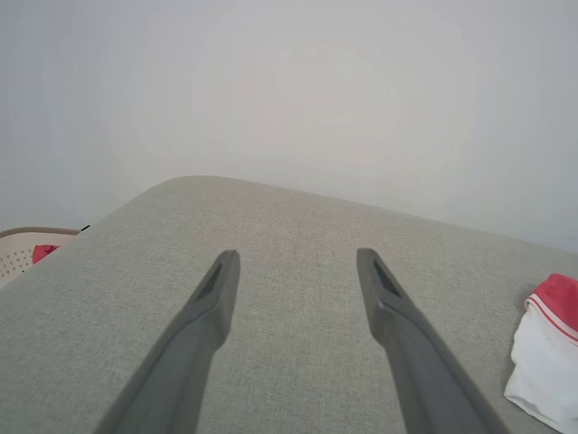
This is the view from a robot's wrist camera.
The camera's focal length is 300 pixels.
Tell me the distance from the viewpoint to the spot at x=409, y=144. Use cm.
=> 62.3
Camera distance of the spot at x=82, y=404 in cm?
=> 18.6
What is the depth value of the spot at x=407, y=147 in cm?
=> 62.7
